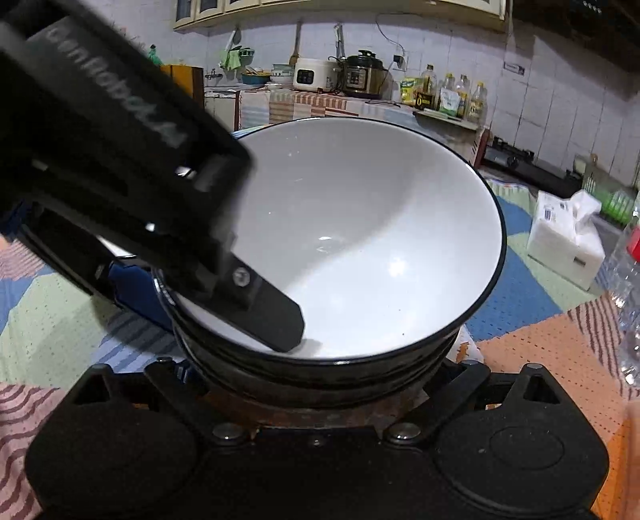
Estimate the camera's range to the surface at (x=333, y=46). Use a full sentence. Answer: The range from the camera to the surface at (x=333, y=46) is 142.0 centimeters.
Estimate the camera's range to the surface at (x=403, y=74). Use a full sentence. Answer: The range from the camera to the surface at (x=403, y=74) is 133.4 centimeters.
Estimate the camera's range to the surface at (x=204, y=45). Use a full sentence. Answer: The range from the camera to the surface at (x=204, y=45) is 181.5 centimeters.
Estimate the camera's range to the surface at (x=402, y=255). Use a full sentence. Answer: The range from the camera to the surface at (x=402, y=255) is 13.9 centimeters.
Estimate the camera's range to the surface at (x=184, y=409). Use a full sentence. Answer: The range from the camera to the surface at (x=184, y=409) is 6.1 centimeters.
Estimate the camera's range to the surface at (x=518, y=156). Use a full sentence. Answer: The range from the camera to the surface at (x=518, y=156) is 104.4 centimeters.
